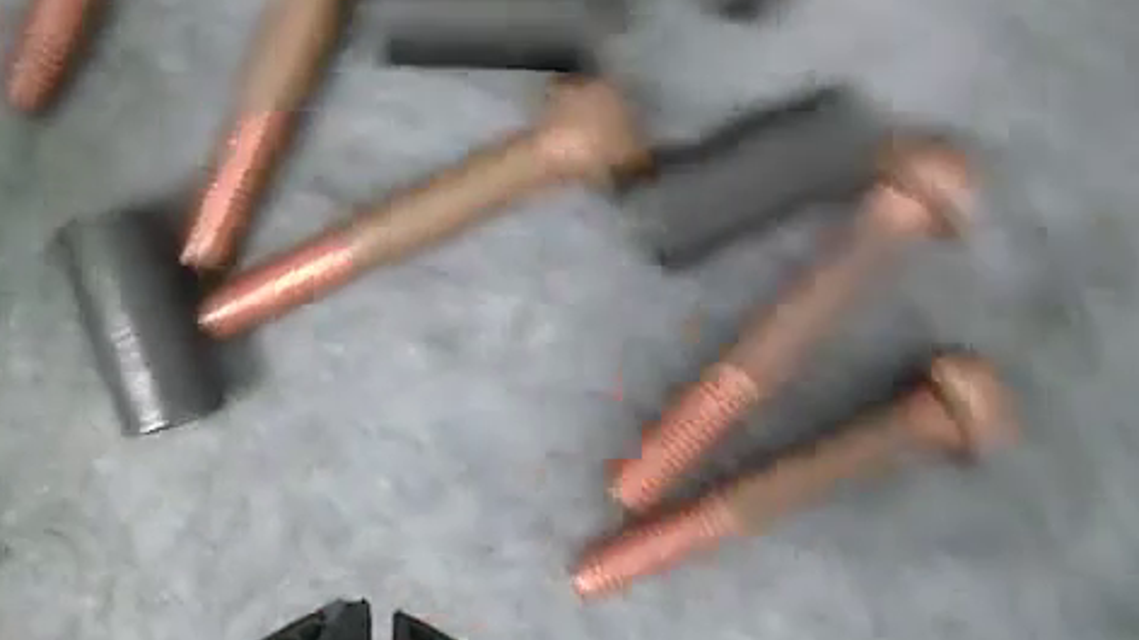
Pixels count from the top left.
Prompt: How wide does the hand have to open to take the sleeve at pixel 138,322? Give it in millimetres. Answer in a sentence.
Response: Side to side, the width of the sleeve at pixel 138,322 is about 18 mm.

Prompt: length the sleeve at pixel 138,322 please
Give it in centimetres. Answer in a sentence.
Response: The real-world length of the sleeve at pixel 138,322 comes to approximately 3.4 cm.

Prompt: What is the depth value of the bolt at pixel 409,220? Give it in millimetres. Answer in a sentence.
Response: The bolt at pixel 409,220 lies at roughly 173 mm from the camera.

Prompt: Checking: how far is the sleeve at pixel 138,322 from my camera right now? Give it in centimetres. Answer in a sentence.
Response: Measured from the camera, the sleeve at pixel 138,322 is 17.1 cm away.

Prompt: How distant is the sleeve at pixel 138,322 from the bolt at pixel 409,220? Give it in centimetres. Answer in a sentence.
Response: The estimated distance from the sleeve at pixel 138,322 to the bolt at pixel 409,220 is 4.6 cm.

